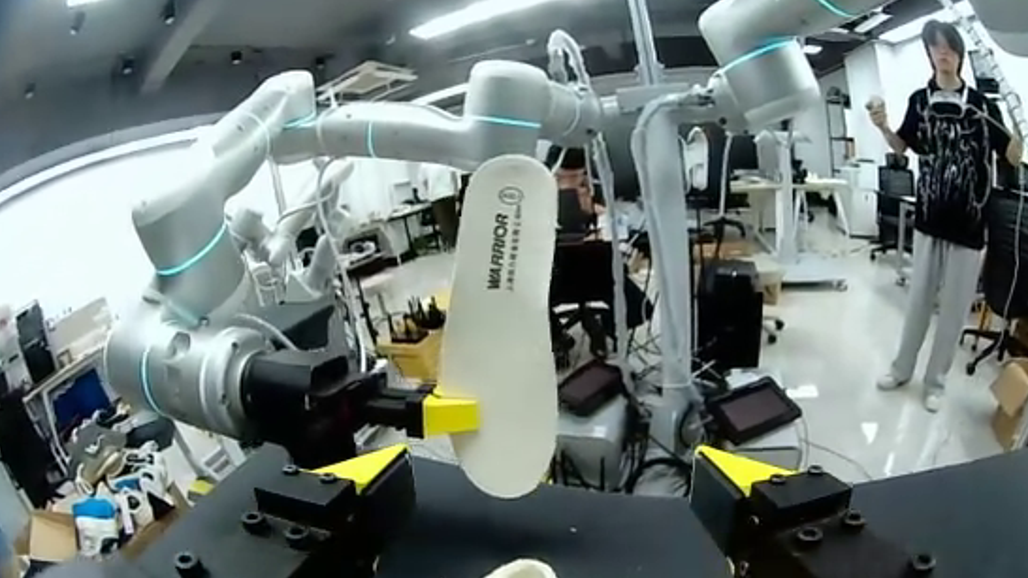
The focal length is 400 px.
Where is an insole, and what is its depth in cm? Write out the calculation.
Location: (499, 364)
Opposite edges: (445, 326), (548, 326)
Apparent size = 548 - 445 = 103 px
True size: about 7.2 cm
Depth = focal length * true size / apparent size = 400 * 7.2 / 103 = 28.0 cm
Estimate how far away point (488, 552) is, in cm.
32.1
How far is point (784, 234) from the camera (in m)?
3.15
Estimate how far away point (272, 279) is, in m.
1.74
